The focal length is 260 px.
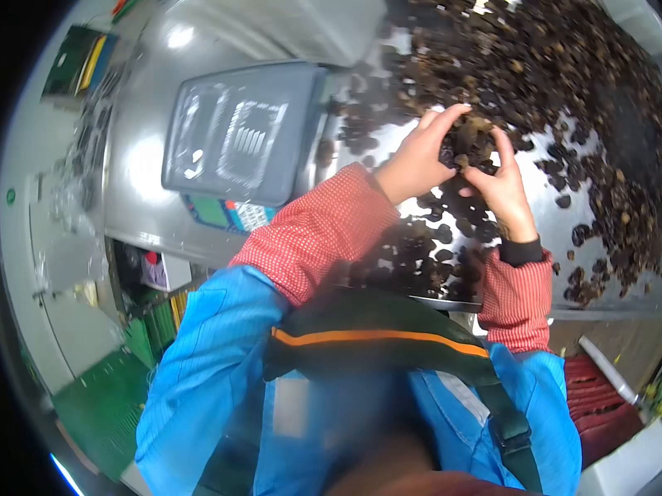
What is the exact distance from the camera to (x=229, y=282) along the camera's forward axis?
0.827ft

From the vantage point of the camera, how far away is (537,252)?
9.64 inches

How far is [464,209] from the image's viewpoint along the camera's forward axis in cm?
42.3

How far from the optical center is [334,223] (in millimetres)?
284

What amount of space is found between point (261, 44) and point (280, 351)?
494 mm

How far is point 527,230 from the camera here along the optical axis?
0.24 metres

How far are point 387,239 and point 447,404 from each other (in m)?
0.34

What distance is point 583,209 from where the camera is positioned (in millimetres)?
326

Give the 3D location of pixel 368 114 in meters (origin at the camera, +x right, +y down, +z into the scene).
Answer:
(0.062, -0.252, 0.430)

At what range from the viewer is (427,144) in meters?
0.26

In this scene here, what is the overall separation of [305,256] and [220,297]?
0.11 meters

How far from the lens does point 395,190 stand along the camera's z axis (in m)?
0.28

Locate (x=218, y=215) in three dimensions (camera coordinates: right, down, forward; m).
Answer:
(-0.241, -0.066, 0.500)

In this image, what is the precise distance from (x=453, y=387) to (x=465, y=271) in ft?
1.07

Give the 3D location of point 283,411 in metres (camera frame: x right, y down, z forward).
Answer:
(-0.037, 0.107, 0.142)

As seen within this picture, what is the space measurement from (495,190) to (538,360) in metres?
0.23

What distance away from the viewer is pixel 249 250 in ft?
0.98

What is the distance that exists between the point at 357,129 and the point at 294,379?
419mm
